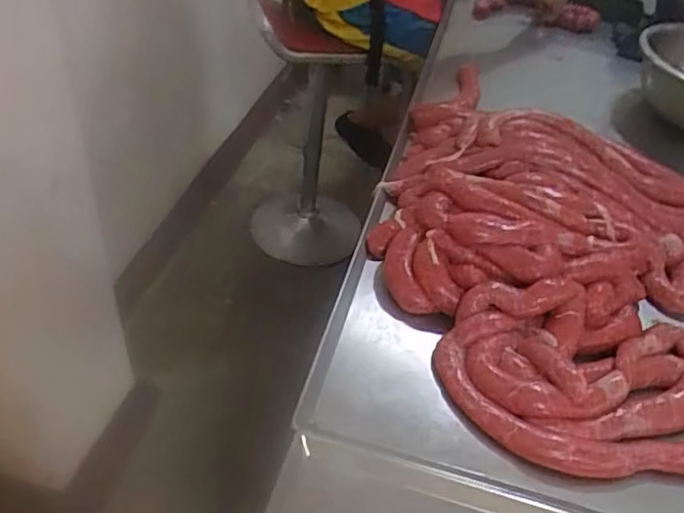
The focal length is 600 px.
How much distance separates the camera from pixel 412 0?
4.509ft

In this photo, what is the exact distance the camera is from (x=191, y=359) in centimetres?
161.7

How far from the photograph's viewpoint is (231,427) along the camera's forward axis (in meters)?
1.49

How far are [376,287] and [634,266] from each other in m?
0.31

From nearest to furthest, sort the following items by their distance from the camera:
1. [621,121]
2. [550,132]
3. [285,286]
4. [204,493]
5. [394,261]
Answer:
[394,261], [550,132], [621,121], [204,493], [285,286]

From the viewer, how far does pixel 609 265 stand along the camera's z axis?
70.2 cm

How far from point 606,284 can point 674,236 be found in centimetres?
18.2

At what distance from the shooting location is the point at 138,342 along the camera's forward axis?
160.4cm

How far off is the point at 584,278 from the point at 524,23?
993 mm

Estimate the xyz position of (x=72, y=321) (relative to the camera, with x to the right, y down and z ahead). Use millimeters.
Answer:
(-455, 110, 1015)

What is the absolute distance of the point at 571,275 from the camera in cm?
67.1

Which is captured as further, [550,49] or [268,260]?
[268,260]

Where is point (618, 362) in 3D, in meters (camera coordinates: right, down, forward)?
(0.289, 0.111, 0.624)

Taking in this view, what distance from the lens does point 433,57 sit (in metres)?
1.29

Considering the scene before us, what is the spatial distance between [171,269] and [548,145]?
1.25 meters

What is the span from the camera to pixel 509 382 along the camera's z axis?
23.12 inches

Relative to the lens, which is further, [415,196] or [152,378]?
[152,378]

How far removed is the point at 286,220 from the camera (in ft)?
6.34

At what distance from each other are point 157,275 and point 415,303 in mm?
1244

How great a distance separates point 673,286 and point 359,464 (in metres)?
0.47

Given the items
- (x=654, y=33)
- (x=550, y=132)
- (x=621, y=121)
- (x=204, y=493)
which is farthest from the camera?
(x=204, y=493)

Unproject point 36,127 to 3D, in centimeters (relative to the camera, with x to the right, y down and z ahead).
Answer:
(-45.3, -19.2, 89.1)

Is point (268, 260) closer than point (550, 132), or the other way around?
point (550, 132)
